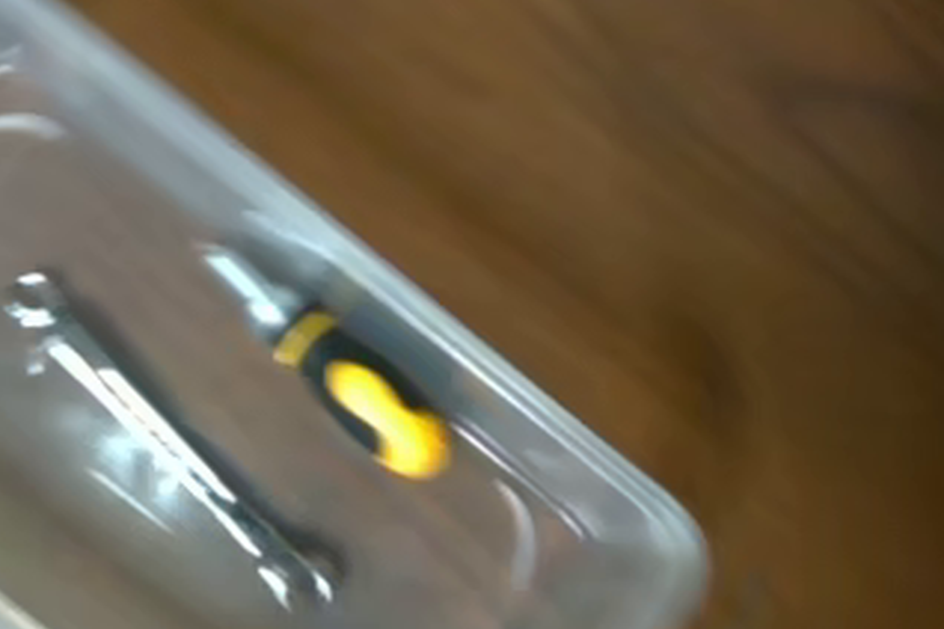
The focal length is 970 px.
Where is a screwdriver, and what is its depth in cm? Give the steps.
Pixel: (366, 390)
Edge pixels: (207, 251), (444, 466)
Size in the image = √((444 − 207)² + (466 − 251)²) = 320 px
True size ≈ 12.4 cm
Distance from the camera = focal length × true size / size in the image = 970 × 12.4 / 320 = 37.6 cm
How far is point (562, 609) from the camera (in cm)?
37.6
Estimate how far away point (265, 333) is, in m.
0.371
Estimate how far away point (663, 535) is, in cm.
27.7
